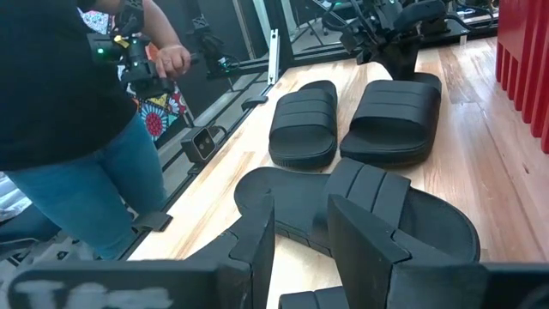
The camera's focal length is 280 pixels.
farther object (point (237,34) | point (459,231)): point (237,34)
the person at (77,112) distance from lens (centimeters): 54.1
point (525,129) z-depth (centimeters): 32.9
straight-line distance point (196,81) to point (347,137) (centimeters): 254.2
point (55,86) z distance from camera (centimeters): 49.6
